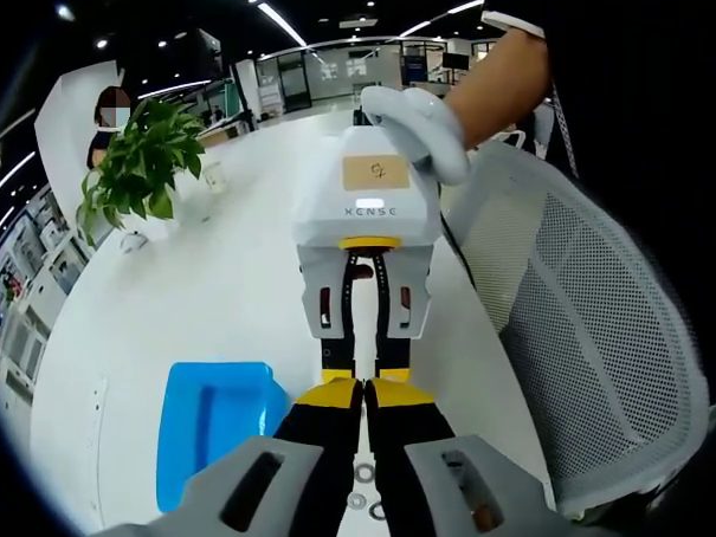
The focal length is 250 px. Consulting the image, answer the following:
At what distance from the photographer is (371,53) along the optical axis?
12.987 ft

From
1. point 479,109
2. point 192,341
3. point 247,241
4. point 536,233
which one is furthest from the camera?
point 247,241

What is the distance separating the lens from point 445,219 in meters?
0.371

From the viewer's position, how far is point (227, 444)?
0.176 metres

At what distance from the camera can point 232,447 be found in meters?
0.174

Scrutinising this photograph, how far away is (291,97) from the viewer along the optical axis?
4664mm

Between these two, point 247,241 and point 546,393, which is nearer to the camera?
point 546,393

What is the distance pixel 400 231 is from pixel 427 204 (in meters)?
0.016

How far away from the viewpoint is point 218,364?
191 mm

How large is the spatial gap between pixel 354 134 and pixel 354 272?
0.303ft

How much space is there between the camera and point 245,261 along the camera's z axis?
37.7 centimetres

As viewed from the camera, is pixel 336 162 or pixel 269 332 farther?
pixel 269 332

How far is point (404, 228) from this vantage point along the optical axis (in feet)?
0.305

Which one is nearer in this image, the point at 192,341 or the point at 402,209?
the point at 402,209

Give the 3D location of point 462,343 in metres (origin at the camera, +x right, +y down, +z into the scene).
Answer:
(0.108, 0.078, 0.235)

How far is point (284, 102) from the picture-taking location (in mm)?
4723

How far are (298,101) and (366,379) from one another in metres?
6.188

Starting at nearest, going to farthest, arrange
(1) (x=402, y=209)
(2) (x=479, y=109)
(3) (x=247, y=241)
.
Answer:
(1) (x=402, y=209) → (2) (x=479, y=109) → (3) (x=247, y=241)

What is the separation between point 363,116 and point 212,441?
30.8 centimetres

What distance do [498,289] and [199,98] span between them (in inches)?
253.62

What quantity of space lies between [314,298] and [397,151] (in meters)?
0.104

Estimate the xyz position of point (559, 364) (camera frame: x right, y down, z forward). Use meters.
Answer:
(0.207, 0.101, 0.182)

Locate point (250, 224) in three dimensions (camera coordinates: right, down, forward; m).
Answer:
(-0.215, -0.088, 0.462)
